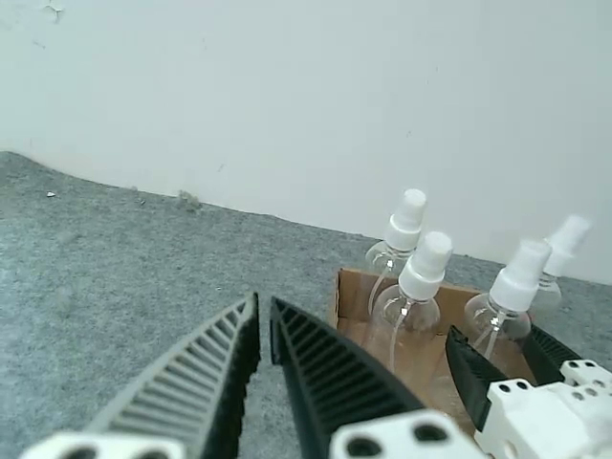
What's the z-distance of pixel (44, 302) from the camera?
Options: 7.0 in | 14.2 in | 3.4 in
14.2 in
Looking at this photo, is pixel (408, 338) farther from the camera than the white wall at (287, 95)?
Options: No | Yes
No
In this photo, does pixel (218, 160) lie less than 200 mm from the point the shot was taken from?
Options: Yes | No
No
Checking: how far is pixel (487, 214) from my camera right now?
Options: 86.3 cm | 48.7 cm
48.7 cm
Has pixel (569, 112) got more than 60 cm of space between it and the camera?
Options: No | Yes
No
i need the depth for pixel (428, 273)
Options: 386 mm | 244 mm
244 mm
